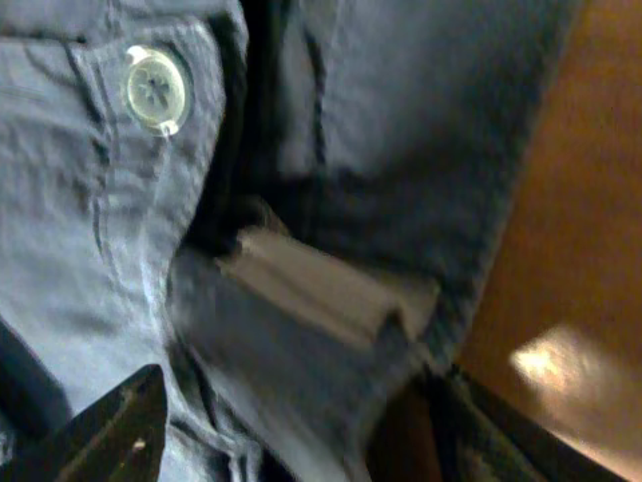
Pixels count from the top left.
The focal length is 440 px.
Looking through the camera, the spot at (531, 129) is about 7cm away.
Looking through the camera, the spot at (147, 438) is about 8cm away.
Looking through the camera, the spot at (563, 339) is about 8cm away.
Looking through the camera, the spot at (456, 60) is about 7cm away.
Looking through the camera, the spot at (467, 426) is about 7cm away.
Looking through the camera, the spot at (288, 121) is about 9cm away.
